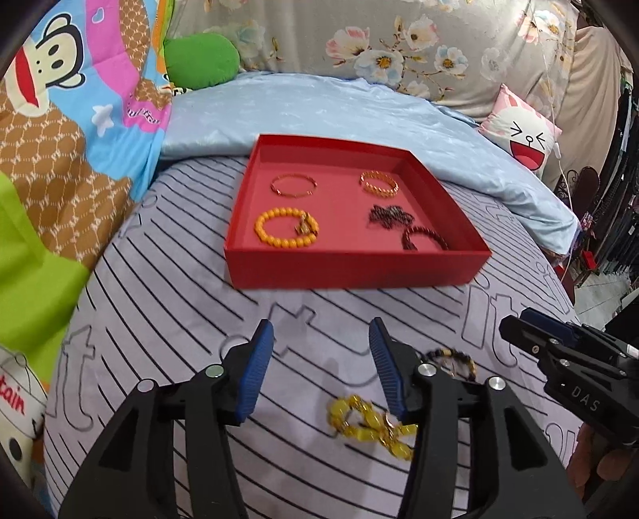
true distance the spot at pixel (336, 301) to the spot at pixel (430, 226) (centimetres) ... 18
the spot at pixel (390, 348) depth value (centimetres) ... 9
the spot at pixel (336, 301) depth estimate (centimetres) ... 20
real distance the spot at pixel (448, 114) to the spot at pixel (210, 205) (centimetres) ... 114
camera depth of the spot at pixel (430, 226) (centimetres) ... 30
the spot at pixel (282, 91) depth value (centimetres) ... 62
